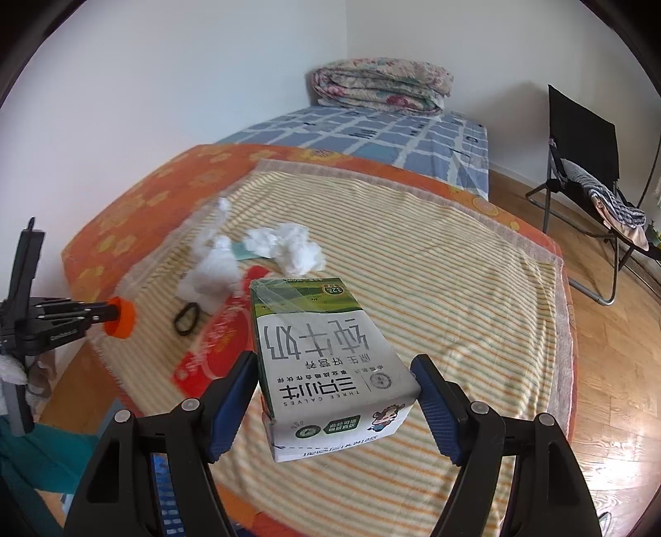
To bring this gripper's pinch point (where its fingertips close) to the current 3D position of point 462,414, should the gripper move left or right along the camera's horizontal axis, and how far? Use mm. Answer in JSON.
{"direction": "right", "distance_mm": 41}

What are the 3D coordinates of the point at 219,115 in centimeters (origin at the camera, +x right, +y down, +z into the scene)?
(-46.5, -70.7, 79.4)

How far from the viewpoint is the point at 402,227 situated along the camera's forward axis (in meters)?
0.36

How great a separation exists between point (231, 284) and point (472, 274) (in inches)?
11.70

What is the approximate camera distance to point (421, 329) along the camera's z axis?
0.26 meters

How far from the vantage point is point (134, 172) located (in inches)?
23.73

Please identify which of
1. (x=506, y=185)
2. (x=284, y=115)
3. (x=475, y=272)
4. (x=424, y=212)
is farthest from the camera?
(x=506, y=185)

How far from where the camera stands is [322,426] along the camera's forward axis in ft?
0.28

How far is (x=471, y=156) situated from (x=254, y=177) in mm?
701

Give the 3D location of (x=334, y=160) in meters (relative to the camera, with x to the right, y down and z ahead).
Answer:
(0.003, -0.297, 0.543)

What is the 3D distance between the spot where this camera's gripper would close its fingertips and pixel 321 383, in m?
0.03

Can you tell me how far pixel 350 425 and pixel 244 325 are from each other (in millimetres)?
162

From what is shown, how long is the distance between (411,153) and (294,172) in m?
0.39

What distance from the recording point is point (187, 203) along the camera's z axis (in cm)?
45.6

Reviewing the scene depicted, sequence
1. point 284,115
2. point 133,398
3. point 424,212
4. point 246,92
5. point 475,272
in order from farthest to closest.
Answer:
1. point 284,115
2. point 246,92
3. point 424,212
4. point 475,272
5. point 133,398

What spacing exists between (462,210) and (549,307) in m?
0.22

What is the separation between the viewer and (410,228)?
0.36 meters

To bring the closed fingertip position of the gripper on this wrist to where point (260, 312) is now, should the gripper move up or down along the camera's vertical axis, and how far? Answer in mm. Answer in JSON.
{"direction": "up", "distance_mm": 23}

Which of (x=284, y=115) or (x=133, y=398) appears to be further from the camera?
(x=284, y=115)

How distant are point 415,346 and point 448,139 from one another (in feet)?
3.08

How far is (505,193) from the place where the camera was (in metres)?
1.14

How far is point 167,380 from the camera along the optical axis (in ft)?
0.72

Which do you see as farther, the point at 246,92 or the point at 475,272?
the point at 246,92

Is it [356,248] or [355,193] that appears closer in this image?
[356,248]

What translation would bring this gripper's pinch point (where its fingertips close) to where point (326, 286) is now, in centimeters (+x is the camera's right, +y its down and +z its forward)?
(-0.4, -3.7, 2.0)

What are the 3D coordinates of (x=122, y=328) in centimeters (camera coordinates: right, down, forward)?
(-22.0, 4.3, 19.7)

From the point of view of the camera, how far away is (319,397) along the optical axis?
0.09m
